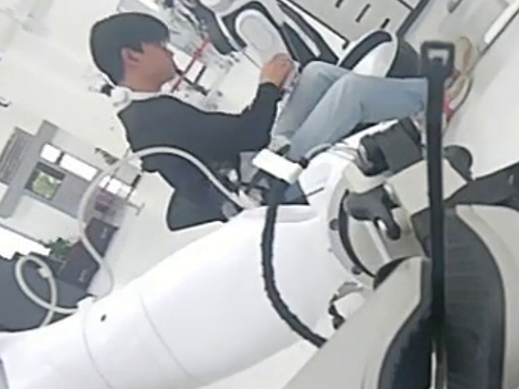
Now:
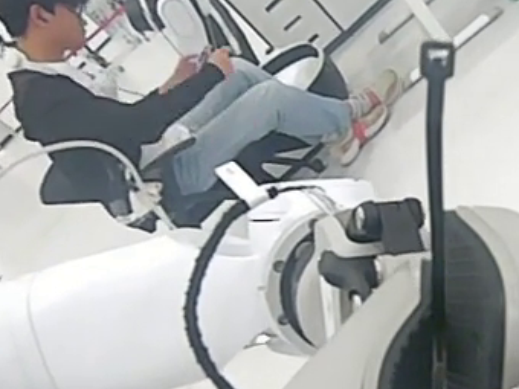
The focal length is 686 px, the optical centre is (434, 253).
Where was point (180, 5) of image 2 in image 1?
[256, 21]
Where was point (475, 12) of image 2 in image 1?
out of view
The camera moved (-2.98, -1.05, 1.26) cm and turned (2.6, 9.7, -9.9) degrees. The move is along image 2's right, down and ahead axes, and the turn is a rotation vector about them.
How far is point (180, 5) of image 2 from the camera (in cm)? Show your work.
In image 1: (256, 21)
Lens distortion: small
Without the rotation = (256, 21) rotated by (-2.6, -9.7, 9.9) degrees = (172, 5)
Disparity in x = 172 - 180 = -8 px, too small to triangulate
Estimated depth ~ 256.6 cm
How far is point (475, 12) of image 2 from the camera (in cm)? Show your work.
In image 1: out of view, so can't triangulate
Estimated depth ~ 269.6 cm
